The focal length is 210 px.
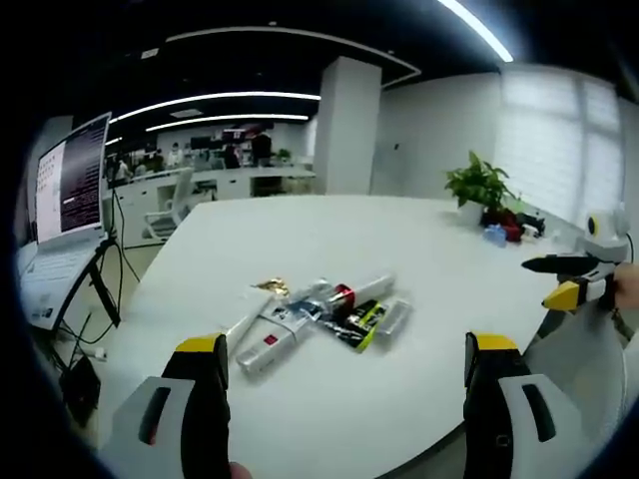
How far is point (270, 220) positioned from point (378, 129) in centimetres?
345.2

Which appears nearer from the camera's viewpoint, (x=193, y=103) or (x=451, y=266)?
(x=451, y=266)

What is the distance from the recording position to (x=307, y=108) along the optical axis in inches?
196.98

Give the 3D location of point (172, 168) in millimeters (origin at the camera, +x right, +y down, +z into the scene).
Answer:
(-3997, -1844, 3560)

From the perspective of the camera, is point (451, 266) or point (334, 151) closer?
point (451, 266)

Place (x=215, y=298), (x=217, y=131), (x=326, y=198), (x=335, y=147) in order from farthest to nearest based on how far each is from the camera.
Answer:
(x=217, y=131), (x=335, y=147), (x=326, y=198), (x=215, y=298)

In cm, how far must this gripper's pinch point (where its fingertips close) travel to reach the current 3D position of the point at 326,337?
18.1

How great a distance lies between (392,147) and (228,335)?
3.544 meters

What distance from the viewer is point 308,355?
0.251 metres

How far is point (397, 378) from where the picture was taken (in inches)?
8.84

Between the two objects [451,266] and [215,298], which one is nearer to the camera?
[215,298]

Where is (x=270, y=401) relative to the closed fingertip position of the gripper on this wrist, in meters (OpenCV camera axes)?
(-0.077, 0.125, 0.056)

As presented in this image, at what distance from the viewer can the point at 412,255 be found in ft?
1.836

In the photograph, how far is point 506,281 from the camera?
0.450 metres

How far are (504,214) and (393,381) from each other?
3.387ft

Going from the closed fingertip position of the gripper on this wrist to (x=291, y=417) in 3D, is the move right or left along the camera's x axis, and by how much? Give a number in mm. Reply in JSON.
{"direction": "left", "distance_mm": 51}

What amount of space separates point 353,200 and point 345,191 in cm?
192.2

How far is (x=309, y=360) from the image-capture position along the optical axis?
0.245 metres

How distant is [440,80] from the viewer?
204.6 cm

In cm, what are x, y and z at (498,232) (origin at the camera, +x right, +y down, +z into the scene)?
(66.2, -5.8, 70.3)

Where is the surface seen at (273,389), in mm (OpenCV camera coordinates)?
(-79, 168, 196)

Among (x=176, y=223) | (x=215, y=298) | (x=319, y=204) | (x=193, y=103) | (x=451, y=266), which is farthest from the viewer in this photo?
(x=193, y=103)

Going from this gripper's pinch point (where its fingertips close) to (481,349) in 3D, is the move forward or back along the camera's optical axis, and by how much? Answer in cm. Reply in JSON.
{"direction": "back", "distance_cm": 5.3}

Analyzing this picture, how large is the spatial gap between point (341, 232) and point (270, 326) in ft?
1.421

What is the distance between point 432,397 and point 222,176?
2.545 m

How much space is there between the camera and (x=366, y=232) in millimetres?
695

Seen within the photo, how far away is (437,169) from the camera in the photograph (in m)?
2.494
